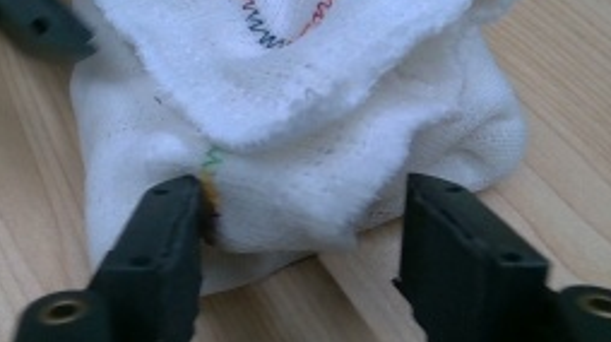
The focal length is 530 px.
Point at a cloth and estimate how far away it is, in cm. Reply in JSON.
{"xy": [292, 78], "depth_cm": 9.8}
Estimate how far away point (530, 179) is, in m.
0.140
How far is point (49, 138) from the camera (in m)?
0.143
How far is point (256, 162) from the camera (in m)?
0.102
